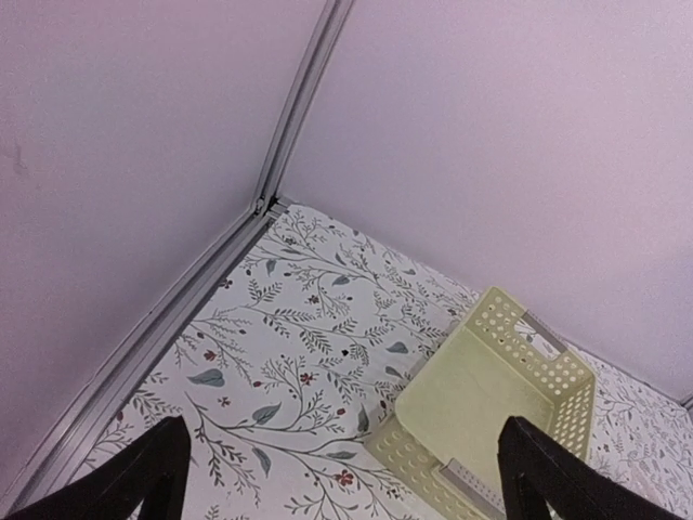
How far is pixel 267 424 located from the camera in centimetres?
29.7

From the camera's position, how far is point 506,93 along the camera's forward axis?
18.15 inches

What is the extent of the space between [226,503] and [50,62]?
303 millimetres

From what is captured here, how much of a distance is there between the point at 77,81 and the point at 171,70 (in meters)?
0.087

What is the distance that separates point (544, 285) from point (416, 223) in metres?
0.264

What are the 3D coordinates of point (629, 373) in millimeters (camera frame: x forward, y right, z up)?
(640, 657, -270)

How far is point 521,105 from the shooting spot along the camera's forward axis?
1.523ft

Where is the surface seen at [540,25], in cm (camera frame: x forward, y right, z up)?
(39.7, 27.7, 32.2)

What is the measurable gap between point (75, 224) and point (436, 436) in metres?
0.374

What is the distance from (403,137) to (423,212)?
0.419 feet

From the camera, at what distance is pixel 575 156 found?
18.81 inches

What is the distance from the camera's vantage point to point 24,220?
0.472 ft

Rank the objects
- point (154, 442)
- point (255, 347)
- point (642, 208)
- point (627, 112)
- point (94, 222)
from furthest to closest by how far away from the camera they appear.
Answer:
point (642, 208)
point (627, 112)
point (255, 347)
point (94, 222)
point (154, 442)

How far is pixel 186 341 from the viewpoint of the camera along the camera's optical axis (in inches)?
12.91

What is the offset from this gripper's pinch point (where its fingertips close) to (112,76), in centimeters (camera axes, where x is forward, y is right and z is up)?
(6.9, -13.0, 15.2)

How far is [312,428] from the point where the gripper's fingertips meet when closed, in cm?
24.3

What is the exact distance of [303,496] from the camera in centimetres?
25.7

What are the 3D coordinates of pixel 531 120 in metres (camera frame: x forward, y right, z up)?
(0.471, 0.277, 0.197)

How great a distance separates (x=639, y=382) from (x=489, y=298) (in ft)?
1.762

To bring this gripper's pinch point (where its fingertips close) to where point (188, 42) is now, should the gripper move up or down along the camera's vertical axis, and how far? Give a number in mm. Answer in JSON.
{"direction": "up", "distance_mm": 201}

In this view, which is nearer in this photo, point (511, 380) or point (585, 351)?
point (511, 380)

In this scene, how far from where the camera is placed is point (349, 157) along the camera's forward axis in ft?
1.853

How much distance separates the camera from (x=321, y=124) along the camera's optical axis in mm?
546

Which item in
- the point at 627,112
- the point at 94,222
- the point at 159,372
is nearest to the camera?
the point at 94,222

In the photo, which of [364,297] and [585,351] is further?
[585,351]

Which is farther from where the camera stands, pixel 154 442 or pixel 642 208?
pixel 642 208

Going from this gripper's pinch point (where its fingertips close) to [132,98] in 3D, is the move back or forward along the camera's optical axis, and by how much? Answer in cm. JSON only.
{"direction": "forward", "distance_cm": 9.8}
